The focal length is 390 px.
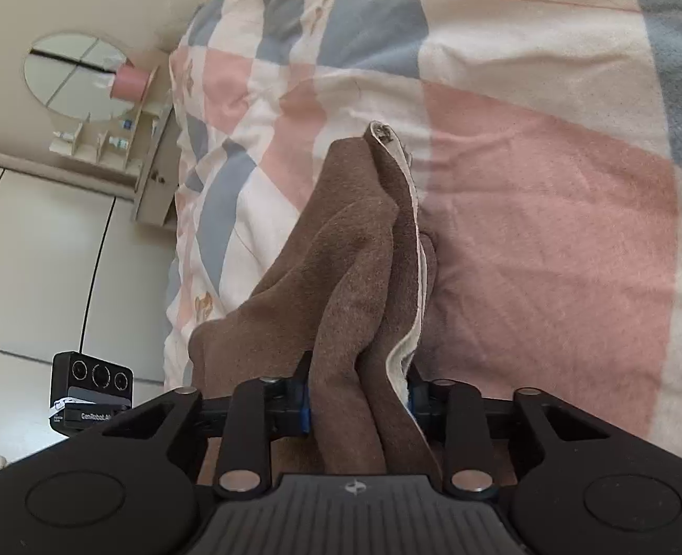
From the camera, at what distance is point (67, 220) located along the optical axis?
132.5 cm

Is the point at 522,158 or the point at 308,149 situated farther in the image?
the point at 308,149

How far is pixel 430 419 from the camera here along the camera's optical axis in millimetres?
93

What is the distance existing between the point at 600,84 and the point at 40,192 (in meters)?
1.817

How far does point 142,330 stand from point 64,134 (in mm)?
892

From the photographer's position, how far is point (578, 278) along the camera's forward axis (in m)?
0.107

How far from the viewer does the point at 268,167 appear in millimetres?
378

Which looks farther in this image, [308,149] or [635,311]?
[308,149]

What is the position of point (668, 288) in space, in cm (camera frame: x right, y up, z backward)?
(9.1, -0.3, -8.1)

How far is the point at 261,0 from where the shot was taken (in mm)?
492

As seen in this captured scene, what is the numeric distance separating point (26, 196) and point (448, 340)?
178.0 cm

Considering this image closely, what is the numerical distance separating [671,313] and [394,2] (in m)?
0.253

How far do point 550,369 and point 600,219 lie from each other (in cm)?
5.1

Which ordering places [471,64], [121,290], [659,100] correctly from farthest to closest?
[121,290]
[471,64]
[659,100]

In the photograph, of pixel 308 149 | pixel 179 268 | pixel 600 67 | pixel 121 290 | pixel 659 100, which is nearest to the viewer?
pixel 659 100

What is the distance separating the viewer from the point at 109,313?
1.316 meters

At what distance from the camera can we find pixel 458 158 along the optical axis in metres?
0.171

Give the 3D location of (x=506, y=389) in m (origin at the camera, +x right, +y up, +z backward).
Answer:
(0.053, -0.036, -0.115)

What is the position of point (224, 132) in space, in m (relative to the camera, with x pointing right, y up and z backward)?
(-0.174, 0.214, -0.537)

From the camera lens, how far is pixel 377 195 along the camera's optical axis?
0.128 m

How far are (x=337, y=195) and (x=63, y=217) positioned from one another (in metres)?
1.653

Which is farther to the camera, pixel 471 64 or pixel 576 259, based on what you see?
pixel 471 64

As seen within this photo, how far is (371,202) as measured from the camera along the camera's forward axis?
0.124 meters
